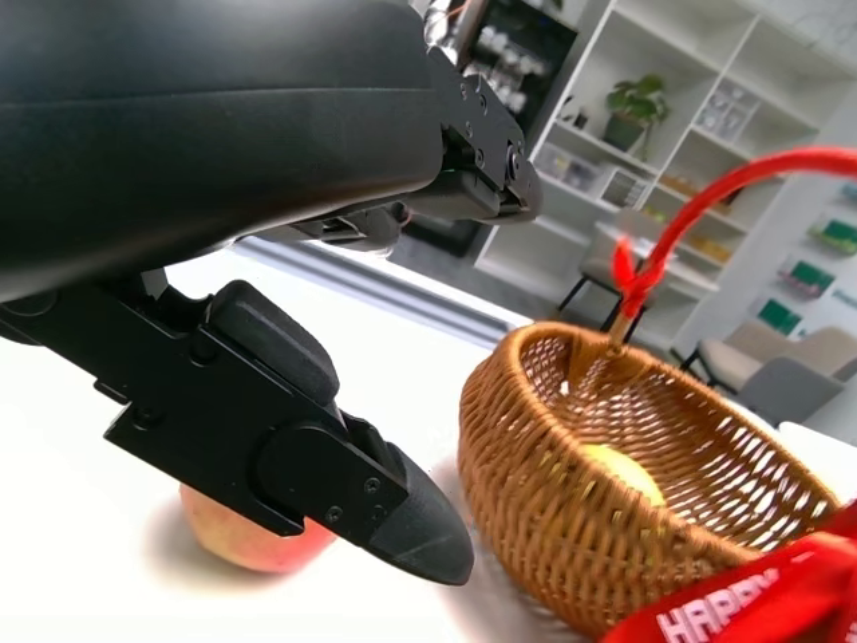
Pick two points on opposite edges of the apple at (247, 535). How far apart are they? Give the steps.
Real size ≈ 4.8 cm
Edge pixels: (186, 519), (318, 555)
Size in pixels = sqrt((318 - 186)^2 + (555 - 519)^2) = 137 px
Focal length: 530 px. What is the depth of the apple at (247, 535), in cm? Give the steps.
Distance = focal length * real size / size in pixels = 530 * 4.8 / 137 = 18.6 cm
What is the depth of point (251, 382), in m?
0.088
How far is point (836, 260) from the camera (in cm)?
292.7
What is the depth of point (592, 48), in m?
3.390
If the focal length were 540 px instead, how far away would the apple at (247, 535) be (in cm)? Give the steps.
Distance = focal length * real size / size in pixels = 540 * 4.8 / 137 = 18.9 cm
